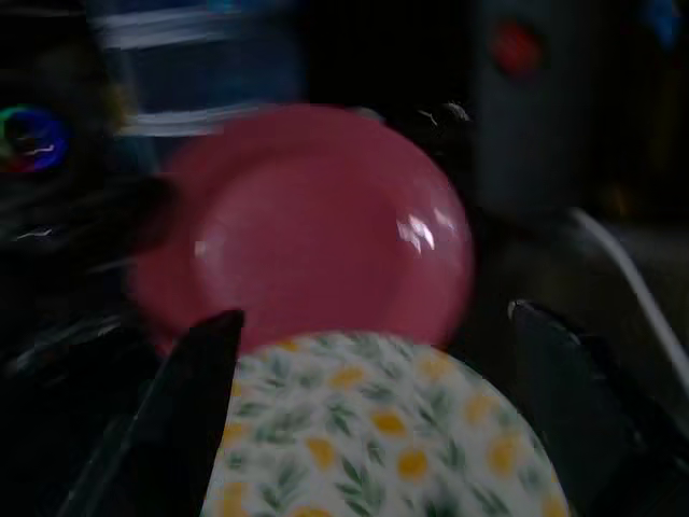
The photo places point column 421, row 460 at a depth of 0.166 m.
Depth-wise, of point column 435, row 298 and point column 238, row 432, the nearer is point column 238, row 432.
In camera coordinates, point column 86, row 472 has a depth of 0.060 m.
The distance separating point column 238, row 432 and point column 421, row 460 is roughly 0.078 m.
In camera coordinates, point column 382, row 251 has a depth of 0.290 m.
